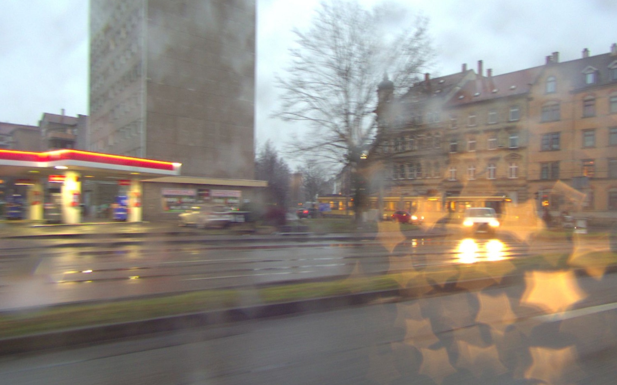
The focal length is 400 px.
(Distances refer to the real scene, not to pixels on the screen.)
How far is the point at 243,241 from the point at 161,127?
21.4 m

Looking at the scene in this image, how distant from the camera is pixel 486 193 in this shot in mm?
44897

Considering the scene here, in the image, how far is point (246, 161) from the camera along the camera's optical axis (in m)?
45.4

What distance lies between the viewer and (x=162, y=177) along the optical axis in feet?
127

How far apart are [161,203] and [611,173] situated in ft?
160

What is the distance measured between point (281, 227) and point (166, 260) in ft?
42.0

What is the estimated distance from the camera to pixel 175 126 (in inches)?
1572

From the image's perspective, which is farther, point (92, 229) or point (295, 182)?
point (295, 182)

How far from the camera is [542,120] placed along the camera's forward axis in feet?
169

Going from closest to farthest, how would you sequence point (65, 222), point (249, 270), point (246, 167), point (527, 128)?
point (249, 270) < point (65, 222) < point (246, 167) < point (527, 128)

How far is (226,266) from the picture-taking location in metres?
9.64

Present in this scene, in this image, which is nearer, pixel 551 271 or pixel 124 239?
pixel 551 271

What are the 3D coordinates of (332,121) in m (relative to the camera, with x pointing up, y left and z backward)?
(5.07, -1.76, -30.31)

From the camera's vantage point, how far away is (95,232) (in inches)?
745

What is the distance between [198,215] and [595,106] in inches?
1853

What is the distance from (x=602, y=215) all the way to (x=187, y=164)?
46130mm

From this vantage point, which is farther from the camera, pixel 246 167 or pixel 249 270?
pixel 246 167

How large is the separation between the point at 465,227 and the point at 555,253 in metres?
17.0

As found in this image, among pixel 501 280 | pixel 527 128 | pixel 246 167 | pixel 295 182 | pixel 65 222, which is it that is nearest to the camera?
pixel 501 280

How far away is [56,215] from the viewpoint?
2515 centimetres

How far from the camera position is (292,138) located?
32.4 metres

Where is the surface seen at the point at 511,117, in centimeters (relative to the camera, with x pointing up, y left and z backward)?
(932, -2619, -5407)

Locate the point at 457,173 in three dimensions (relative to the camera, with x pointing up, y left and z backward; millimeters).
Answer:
(2638, -21067, -58513)
